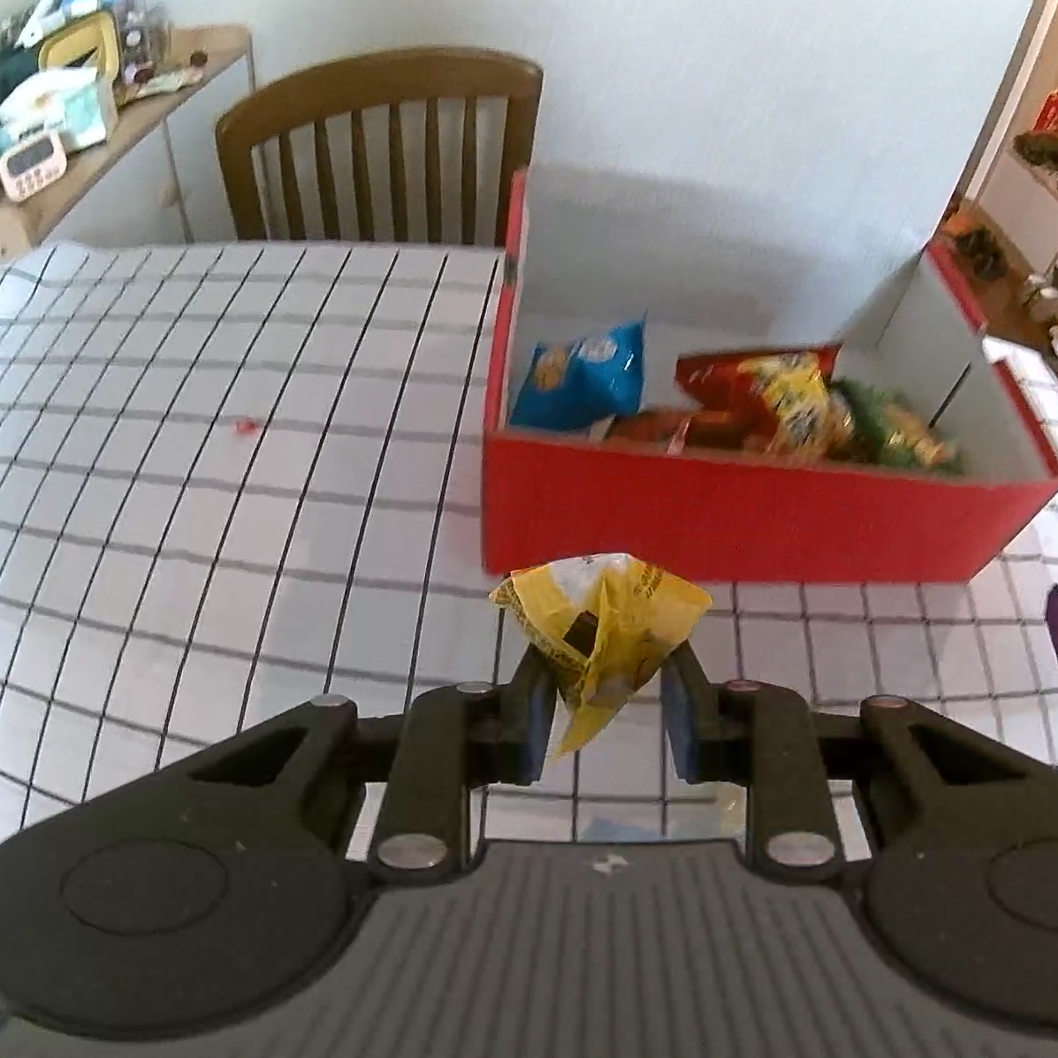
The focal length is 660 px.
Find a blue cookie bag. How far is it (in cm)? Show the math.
Location: (582, 381)
Opposite edges: (569, 343), (590, 425)
Apparent span = √((590 − 569)² + (425 − 343)²) = 85 px
Physical span ≈ 4.7 cm
Distance = focal length × physical span ÷ apparent span = 660 × 4.7 ÷ 85 = 36.5 cm
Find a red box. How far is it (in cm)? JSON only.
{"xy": [710, 517], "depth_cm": 27.7}
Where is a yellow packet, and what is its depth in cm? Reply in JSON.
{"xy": [646, 609], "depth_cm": 13.1}
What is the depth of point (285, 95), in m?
0.641
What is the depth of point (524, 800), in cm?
25.9
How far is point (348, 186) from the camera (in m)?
0.827
